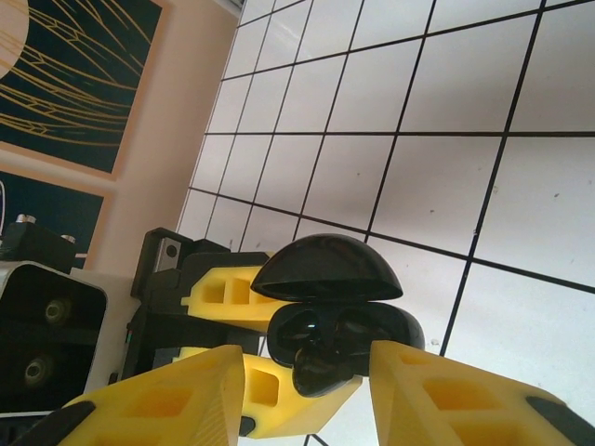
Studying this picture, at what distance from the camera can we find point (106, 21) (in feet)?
1.950

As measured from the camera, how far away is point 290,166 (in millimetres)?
461

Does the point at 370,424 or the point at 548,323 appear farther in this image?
the point at 370,424

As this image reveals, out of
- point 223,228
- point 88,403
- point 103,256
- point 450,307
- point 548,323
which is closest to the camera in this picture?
point 88,403

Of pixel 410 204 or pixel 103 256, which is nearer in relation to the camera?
pixel 410 204

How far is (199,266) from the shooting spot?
0.515 ft

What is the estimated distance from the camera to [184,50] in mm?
679

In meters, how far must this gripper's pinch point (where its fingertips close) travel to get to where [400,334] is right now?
0.028

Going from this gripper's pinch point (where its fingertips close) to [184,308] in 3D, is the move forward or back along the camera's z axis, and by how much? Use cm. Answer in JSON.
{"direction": "forward", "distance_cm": 6.4}

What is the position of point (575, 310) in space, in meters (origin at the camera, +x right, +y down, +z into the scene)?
(0.174, 0.052, 0.227)

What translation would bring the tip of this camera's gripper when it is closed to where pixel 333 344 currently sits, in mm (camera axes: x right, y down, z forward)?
(8, -1, 11)

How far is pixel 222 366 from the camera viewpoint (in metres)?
0.076

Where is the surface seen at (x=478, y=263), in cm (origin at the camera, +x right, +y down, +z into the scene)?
(13.6, 2.8, 27.5)

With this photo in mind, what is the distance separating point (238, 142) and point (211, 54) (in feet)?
0.868

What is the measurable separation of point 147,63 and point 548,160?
63.6cm

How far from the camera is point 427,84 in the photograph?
0.341 metres

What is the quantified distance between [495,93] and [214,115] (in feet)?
1.558

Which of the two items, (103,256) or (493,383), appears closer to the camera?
(493,383)

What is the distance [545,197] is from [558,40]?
4.70 inches

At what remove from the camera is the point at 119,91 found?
624mm

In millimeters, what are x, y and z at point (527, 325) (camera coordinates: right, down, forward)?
(154, 66, 244)

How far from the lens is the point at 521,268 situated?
9.99 inches

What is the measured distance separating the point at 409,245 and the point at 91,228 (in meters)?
0.555

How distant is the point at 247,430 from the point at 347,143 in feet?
1.078

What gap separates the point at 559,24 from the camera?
269 millimetres

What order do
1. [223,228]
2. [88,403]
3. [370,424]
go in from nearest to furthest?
[88,403] → [370,424] → [223,228]

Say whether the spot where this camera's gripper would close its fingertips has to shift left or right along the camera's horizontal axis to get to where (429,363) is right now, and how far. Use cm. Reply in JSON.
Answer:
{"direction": "right", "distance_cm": 2.5}
